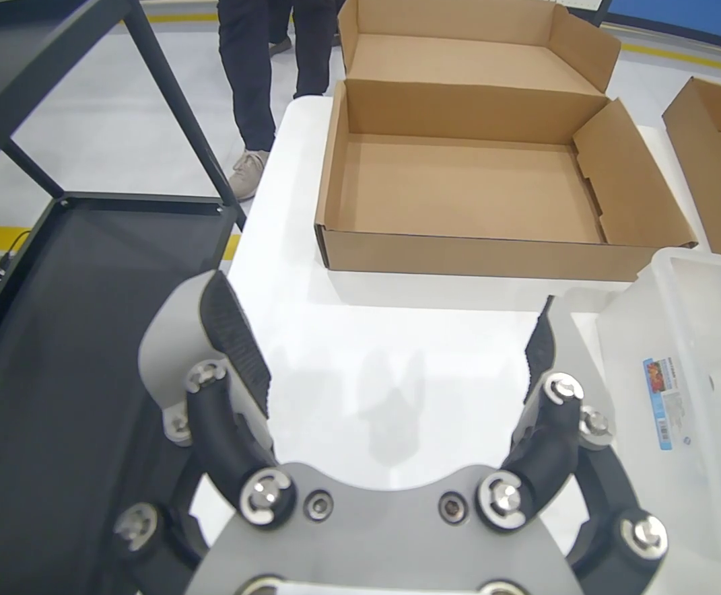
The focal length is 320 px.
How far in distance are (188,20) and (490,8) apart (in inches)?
77.14

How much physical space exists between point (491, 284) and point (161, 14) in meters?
2.331

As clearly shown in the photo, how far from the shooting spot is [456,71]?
36.7 centimetres

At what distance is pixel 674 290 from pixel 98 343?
687mm

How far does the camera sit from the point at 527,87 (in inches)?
13.13

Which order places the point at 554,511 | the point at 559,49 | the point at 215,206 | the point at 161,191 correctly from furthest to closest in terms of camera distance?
1. the point at 161,191
2. the point at 215,206
3. the point at 559,49
4. the point at 554,511

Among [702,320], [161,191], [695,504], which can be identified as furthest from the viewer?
[161,191]

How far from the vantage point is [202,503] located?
0.748 ft

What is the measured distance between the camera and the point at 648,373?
21.0cm

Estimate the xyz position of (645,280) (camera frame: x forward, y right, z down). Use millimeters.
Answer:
(221, 208, -12)

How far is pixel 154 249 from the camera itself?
0.571 m

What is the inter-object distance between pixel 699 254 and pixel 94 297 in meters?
0.761

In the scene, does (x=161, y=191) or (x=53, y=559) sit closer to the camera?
(x=53, y=559)

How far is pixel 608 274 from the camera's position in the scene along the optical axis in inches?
11.36

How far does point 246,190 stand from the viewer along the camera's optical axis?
1067 millimetres

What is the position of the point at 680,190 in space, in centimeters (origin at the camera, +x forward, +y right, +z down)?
(35.8, 39.6, -13.2)

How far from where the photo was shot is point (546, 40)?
1.457 feet

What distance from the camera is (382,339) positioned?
0.277m

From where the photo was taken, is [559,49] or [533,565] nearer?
[533,565]

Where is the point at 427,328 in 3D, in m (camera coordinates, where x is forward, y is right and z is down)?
(0.281, 0.058, 0.027)

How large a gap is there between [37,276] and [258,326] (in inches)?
21.91

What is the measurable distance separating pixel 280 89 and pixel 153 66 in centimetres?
116.1

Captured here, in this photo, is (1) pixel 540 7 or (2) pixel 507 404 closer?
(2) pixel 507 404
